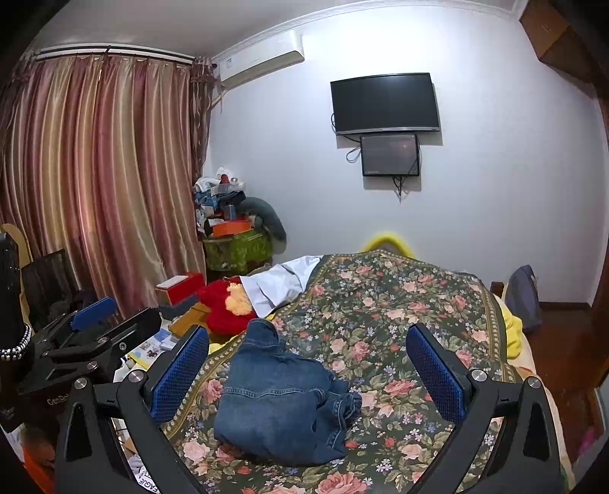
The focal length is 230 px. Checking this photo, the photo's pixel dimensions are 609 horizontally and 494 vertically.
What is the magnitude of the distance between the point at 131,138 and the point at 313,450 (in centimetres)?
209.8

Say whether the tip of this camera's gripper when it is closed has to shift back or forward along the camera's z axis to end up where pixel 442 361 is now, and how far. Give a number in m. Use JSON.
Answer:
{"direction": "back", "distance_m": 0.056}

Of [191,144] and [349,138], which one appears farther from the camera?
[191,144]

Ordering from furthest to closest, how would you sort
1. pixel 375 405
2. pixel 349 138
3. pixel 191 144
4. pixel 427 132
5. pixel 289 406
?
1. pixel 191 144
2. pixel 349 138
3. pixel 427 132
4. pixel 375 405
5. pixel 289 406

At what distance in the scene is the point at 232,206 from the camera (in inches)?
67.10

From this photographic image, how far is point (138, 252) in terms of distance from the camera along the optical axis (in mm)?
1452

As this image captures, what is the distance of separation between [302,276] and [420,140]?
1234 millimetres

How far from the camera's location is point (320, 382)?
394 millimetres

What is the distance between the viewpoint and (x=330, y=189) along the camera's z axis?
1.743 meters

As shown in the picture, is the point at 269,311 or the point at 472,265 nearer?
the point at 269,311

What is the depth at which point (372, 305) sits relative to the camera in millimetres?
781

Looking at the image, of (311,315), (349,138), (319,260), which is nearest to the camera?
(311,315)

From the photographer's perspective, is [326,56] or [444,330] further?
[326,56]

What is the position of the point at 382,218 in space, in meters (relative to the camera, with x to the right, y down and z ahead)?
(0.548, -0.274, 1.636)

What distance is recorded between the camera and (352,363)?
1.729ft

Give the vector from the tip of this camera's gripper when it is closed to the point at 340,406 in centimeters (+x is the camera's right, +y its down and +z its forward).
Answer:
(5.1, 20.6, 18.7)

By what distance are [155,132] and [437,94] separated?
2.210 meters

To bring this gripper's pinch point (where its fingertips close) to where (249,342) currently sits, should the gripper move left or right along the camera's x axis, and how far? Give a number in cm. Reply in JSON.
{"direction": "left", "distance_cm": 13.7}

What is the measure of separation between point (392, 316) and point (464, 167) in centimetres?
130.6

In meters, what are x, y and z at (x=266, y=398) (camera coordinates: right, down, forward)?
(-0.075, 0.261, 0.367)

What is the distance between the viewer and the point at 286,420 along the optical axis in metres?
0.296

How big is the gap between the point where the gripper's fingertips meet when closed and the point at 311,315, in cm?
60.1

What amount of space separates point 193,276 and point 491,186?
202.0cm

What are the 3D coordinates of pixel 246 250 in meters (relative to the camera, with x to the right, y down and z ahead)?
(-0.482, -0.040, 1.798)

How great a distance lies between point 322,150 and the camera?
1.663m

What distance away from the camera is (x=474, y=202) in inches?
50.46

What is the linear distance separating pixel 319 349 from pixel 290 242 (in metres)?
1.500
